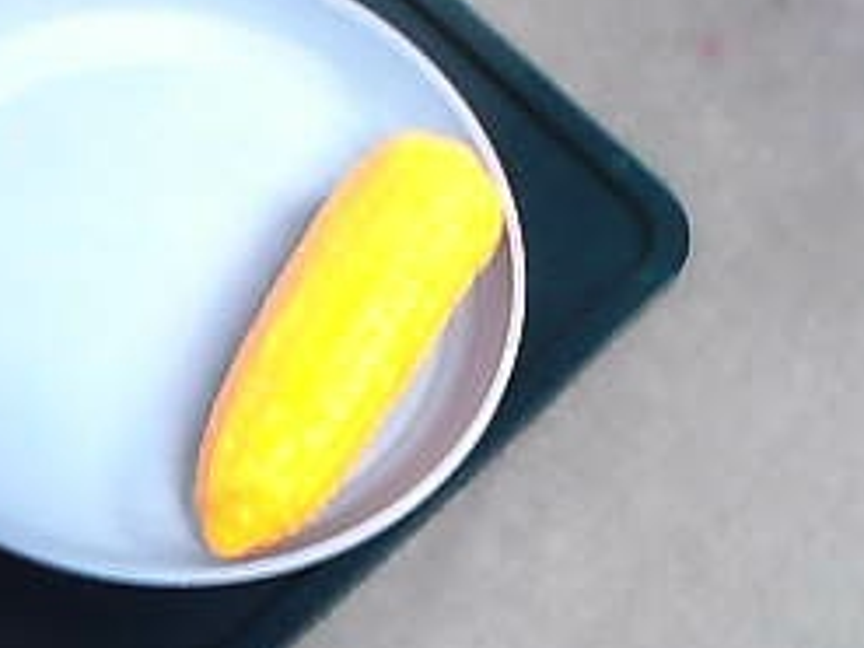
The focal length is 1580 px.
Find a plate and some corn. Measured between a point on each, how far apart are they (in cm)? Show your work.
Plate: pixel (57, 183), depth ≈ 47.7 cm
Corn: pixel (407, 229), depth ≈ 45.0 cm
Offset across the image ≈ 10.8 cm
Depth offset = 47.7 − 45.0 = 2.7 cm
Straight-line distance = √(offset across the image² + depth offset²) = √(10.8² + 2.7²) = 11.1 cm
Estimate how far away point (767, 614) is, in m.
0.48
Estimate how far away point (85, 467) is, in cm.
44.0
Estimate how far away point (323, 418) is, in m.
0.43
